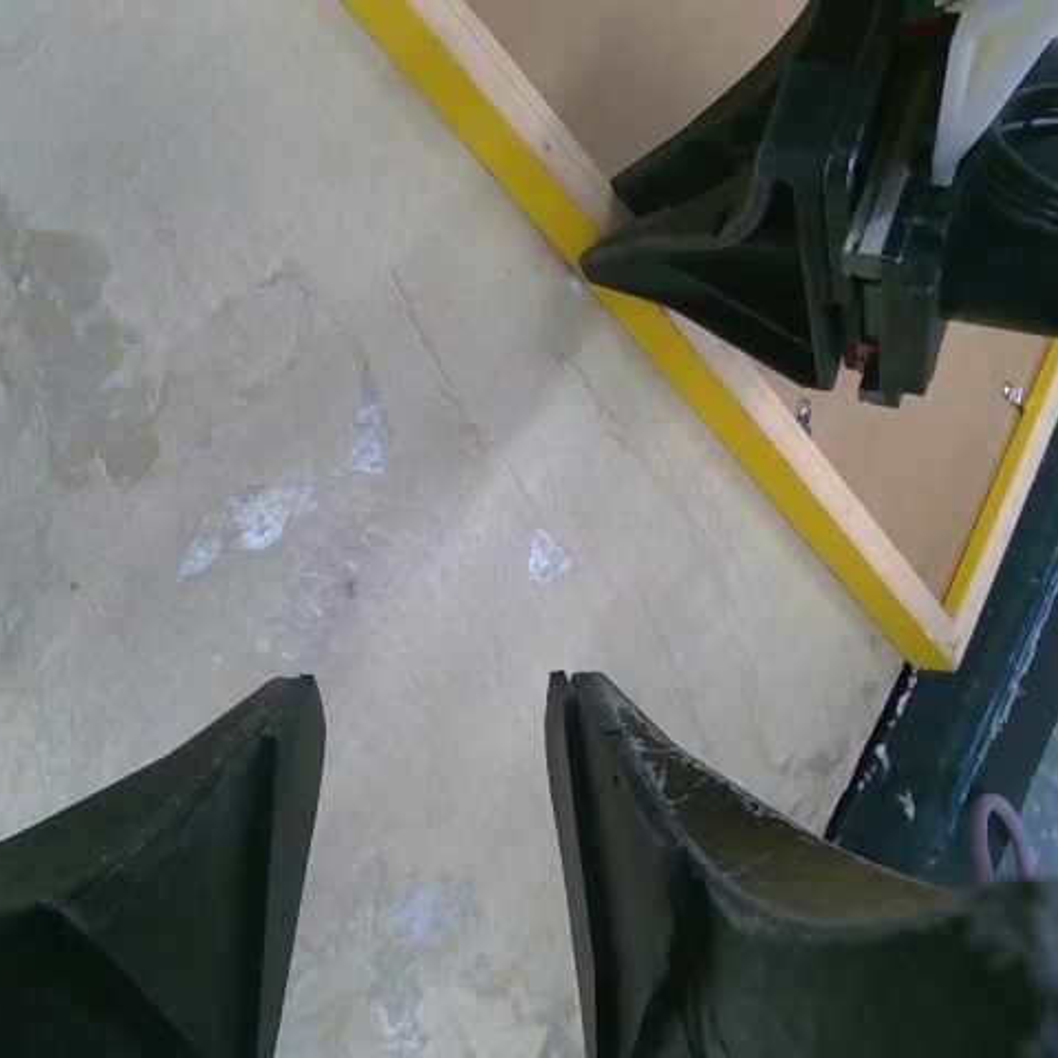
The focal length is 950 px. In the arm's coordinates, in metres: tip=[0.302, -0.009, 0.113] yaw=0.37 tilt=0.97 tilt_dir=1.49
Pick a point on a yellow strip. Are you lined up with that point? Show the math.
Yellow strip: at (505, 166)
Spot straight below the gripper: (233, 641)
Offset right in the picture ≈ 0.075 m
Offset up in the picture ≈ 0.132 m
Picture right, in the arm's axes = (cos(yaw), sin(yaw)) = (cos(0.37), sin(0.37)) = (0.932, 0.362)
Picture up, in the arm's axes = (-sin(yaw), cos(yaw)) = (-0.362, 0.932)
Move = offset right × picture right + offset up × picture up = 0.075 × (0.932, 0.362) + 0.132 × (-0.362, 0.932) = (0.022, 0.150) m
New position = tip + move = (0.302, -0.009) + (0.022, 0.150) = (0.324, 0.141) m
Length of the move = √(0.022² + 0.150²) = 0.152 m
Lined up (within 0.02 m)? 0.152 ≥ 0.02, so no
